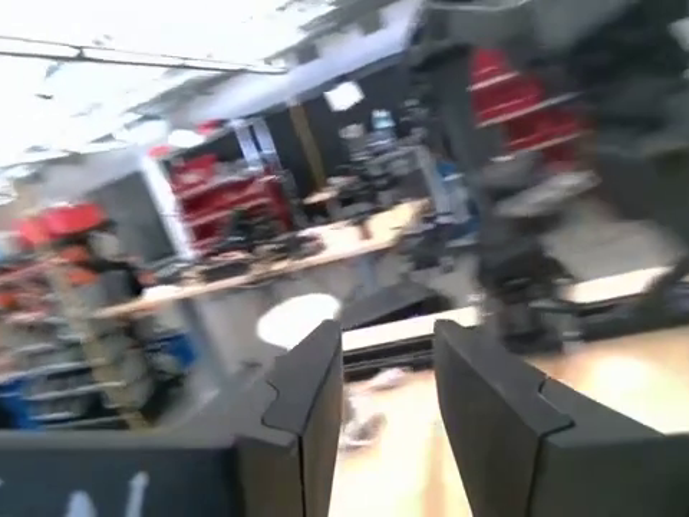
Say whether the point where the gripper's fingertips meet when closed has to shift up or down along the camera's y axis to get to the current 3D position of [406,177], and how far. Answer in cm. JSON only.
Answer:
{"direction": "up", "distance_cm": 58.3}

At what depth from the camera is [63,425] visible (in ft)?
9.93

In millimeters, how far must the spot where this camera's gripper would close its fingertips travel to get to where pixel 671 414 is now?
450

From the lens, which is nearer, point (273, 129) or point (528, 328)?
point (528, 328)

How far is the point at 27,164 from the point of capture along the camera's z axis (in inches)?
185.35

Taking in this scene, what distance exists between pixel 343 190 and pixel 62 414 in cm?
256.7

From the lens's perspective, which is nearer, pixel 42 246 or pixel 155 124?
pixel 42 246

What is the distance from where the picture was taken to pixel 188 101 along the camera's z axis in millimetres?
4956

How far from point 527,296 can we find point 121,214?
532.2 cm

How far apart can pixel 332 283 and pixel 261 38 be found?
8.416 ft

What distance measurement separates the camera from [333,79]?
460.8cm

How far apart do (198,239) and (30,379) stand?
2.32m

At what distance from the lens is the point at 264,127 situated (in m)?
4.83

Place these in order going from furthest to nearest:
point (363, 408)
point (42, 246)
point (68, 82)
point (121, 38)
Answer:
point (68, 82) > point (121, 38) > point (42, 246) > point (363, 408)

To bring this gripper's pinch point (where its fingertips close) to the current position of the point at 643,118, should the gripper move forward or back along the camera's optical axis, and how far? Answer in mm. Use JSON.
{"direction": "forward", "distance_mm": 131}

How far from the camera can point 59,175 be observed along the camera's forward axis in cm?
487.1

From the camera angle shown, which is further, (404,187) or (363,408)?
(404,187)

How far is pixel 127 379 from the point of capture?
110.70 inches

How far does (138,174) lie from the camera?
511.9cm

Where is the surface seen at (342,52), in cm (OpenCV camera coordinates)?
(-1.9, -201.7, 455.9)

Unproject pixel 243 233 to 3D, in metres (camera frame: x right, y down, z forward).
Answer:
(-0.494, -0.123, 2.285)

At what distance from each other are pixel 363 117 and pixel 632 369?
4362 mm

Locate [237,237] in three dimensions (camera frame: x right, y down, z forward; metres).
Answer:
(-0.523, -0.102, 2.285)

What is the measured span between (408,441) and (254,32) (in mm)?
4576

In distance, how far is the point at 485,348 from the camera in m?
0.09

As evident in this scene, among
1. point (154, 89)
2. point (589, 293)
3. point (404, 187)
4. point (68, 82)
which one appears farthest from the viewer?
point (154, 89)

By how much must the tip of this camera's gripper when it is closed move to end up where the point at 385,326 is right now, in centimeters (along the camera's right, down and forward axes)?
(6.5, 10.6, 74.7)
